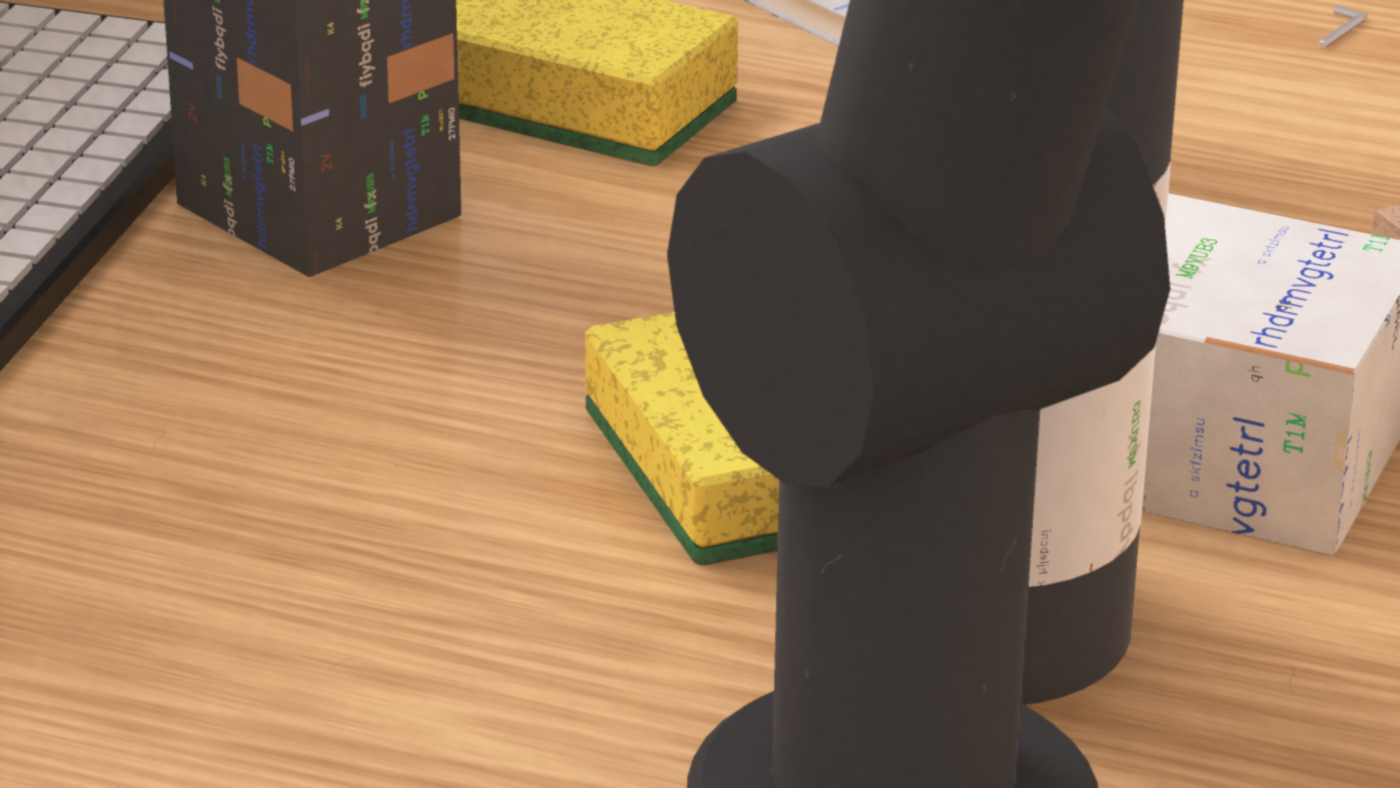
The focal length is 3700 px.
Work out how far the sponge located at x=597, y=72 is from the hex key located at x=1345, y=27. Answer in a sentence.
distance from the sponge located at x=597, y=72 to the hex key located at x=1345, y=27 is roughly 0.31 m
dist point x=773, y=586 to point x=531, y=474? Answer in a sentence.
The estimated distance from point x=531, y=474 to point x=773, y=586 is 0.10 m.
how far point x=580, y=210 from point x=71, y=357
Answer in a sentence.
A straight line from point x=580, y=210 to point x=71, y=357 would be 0.20 m long.
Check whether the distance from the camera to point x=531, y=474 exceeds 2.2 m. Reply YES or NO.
NO.
